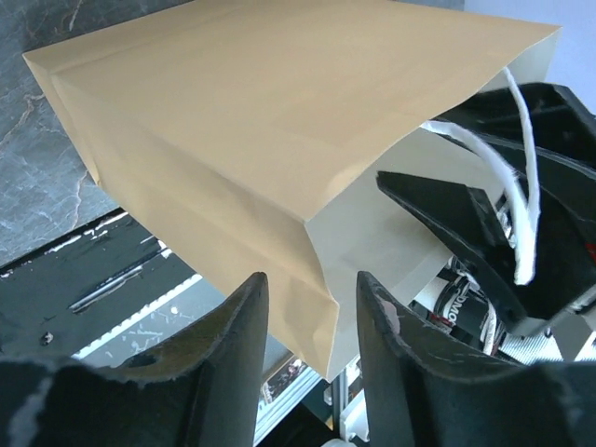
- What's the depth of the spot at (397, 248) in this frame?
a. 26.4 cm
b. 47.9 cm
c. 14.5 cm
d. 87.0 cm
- a.
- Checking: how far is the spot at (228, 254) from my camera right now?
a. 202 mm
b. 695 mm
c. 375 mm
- a.
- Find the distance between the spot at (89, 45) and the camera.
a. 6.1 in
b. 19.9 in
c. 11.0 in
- c.
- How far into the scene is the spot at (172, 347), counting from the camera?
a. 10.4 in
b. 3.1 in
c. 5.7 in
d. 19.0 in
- b.
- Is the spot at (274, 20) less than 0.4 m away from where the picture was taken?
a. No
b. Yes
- b.
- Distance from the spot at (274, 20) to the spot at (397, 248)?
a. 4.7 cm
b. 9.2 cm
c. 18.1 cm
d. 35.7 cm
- c.
